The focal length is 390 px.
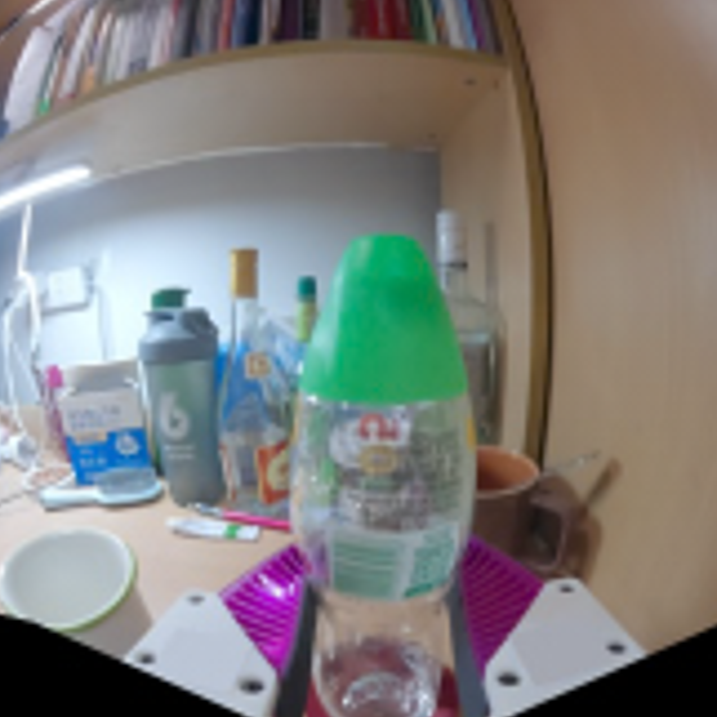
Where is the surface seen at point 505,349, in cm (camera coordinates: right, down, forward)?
(14.2, -1.0, 36.1)

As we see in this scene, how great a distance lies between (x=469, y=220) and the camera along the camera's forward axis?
1.429 feet

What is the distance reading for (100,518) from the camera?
340mm

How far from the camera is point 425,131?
463 mm

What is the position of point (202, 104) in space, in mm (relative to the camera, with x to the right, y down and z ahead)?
(-173, -279, 331)

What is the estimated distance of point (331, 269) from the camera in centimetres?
66.3

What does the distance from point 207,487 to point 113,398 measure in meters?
0.17

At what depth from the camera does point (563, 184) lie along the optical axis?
0.27 m

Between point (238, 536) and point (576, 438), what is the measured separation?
12.60 inches

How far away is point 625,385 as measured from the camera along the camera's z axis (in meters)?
0.22

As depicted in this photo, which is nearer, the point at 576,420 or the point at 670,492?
the point at 670,492

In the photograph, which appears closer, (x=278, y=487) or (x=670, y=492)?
(x=670, y=492)

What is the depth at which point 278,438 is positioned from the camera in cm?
39.4

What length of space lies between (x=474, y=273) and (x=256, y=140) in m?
0.35

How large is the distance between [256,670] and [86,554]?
19.4cm

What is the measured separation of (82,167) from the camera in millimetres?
331

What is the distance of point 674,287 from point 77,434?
0.61 m

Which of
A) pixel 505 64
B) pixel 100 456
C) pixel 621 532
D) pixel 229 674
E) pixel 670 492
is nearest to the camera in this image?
pixel 229 674

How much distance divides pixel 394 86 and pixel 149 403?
42.3 cm

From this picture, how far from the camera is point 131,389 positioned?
435 millimetres

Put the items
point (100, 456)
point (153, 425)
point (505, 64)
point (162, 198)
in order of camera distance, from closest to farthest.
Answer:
point (505, 64)
point (153, 425)
point (100, 456)
point (162, 198)

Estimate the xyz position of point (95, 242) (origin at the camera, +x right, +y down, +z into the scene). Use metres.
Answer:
(-0.516, -0.233, 0.607)

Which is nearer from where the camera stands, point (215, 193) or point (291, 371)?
point (291, 371)
